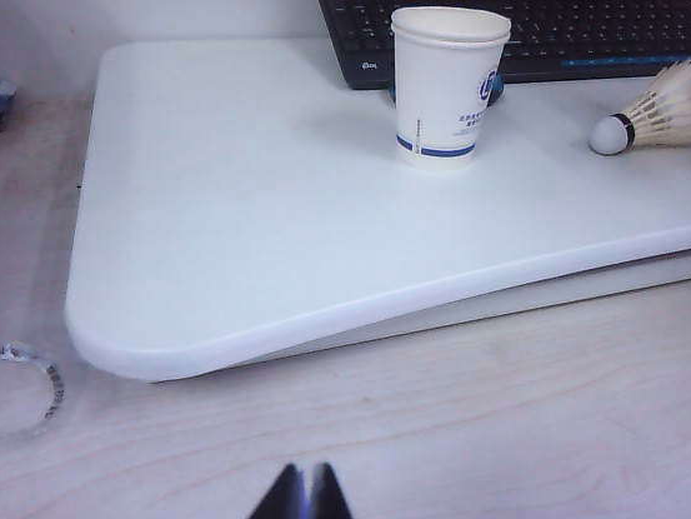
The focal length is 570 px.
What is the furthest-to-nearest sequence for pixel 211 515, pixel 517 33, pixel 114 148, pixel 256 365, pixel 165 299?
1. pixel 517 33
2. pixel 114 148
3. pixel 256 365
4. pixel 165 299
5. pixel 211 515

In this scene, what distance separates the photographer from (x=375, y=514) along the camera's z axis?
24.8 cm

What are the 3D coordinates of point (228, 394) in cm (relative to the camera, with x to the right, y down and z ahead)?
(-6.1, 7.0, 29.8)

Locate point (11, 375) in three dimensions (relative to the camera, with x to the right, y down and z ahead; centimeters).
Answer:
(-17.4, 6.1, 30.5)

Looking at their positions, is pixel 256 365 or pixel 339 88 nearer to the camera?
pixel 256 365

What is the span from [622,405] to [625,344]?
5.0 cm

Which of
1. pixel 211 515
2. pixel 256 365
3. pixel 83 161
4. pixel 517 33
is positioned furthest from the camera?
pixel 517 33

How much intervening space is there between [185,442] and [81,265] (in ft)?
0.332

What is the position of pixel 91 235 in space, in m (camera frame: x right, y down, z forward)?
(-0.135, -0.013, 0.309)

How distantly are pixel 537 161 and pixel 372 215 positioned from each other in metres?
0.144

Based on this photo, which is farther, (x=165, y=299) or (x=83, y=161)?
(x=83, y=161)

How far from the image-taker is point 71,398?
0.294m

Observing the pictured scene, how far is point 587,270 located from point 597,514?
14.1 centimetres

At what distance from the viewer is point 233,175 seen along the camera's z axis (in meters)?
0.371

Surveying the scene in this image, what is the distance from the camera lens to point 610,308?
36.1cm

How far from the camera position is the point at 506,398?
301 millimetres

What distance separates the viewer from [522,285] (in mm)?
324

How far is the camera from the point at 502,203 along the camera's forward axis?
352 millimetres

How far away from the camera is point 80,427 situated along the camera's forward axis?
28.0 centimetres

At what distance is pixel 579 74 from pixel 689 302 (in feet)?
0.889

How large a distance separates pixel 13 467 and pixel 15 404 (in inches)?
1.49

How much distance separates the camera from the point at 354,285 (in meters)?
0.282

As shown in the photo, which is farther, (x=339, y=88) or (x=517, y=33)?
(x=517, y=33)
